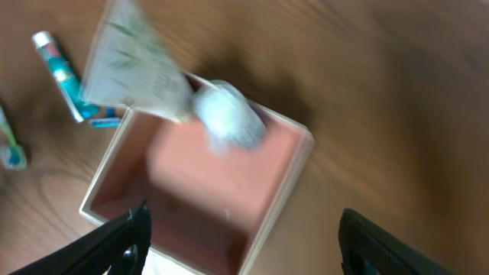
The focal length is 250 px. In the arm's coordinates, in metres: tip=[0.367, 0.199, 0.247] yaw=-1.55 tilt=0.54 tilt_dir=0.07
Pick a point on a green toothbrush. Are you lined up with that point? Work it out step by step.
Green toothbrush: at (12, 153)
Going straight down, the gripper lands at: (248, 182)
Error right in the image ≈ -0.335 m
Error up in the image ≈ 0.036 m
Image right, in the arm's axes = (cos(yaw), sin(yaw)) = (cos(-1.55), sin(-1.55)) = (0.021, -1.000)
Image up, in the arm's axes = (-sin(yaw), cos(yaw)) = (1.000, 0.021)
Move = error right × image right + error up × image up = -0.335 × (0.021, -1.000) + 0.036 × (1.000, 0.021) = (0.029, 0.336) m
New position = tip + move = (0.367, 0.199) + (0.029, 0.336) = (0.396, 0.535) m
Length of the move = √(0.029² + 0.336²) = 0.337 m
Lined up (within 0.02 m)? 0.337 ≥ 0.02, so no
